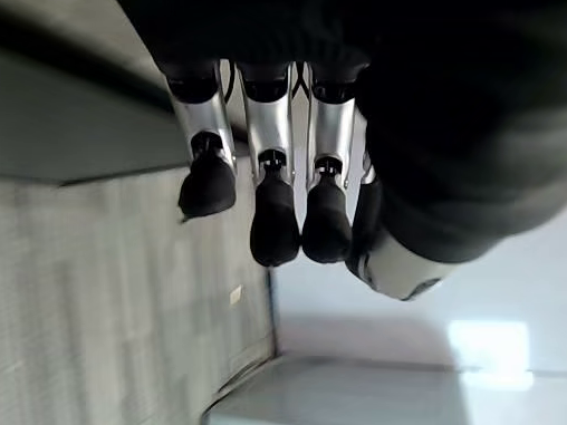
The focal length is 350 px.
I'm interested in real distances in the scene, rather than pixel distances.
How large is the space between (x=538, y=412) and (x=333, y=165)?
1.554 metres

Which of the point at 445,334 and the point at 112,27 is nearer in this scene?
the point at 112,27

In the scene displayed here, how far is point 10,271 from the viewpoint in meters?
0.698

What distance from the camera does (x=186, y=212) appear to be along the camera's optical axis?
0.129 metres

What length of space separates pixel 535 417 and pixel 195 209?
1586 millimetres

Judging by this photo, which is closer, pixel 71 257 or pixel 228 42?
pixel 228 42

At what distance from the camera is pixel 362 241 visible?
10.0cm

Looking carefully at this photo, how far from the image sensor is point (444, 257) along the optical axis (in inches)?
2.94

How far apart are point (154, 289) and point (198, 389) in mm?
380

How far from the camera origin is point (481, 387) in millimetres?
1241

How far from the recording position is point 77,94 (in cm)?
22.3

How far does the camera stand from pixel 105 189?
0.916m

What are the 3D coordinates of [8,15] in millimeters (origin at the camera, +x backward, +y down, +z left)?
(-162, -87, 121)

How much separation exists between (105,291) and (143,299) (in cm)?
11.8

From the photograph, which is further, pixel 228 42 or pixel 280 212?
pixel 280 212

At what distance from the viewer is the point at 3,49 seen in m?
0.175

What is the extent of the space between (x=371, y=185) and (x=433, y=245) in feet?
0.091

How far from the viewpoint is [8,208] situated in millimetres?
706

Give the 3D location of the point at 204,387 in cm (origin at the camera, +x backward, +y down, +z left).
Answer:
(-116.2, 57.6, 25.7)

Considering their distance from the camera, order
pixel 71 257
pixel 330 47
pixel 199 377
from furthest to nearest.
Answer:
pixel 199 377
pixel 71 257
pixel 330 47

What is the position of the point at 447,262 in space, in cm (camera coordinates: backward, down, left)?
(-7.7, 1.1, -3.7)

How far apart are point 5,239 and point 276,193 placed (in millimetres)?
763

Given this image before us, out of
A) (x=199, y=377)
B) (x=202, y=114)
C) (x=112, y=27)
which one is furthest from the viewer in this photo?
(x=199, y=377)
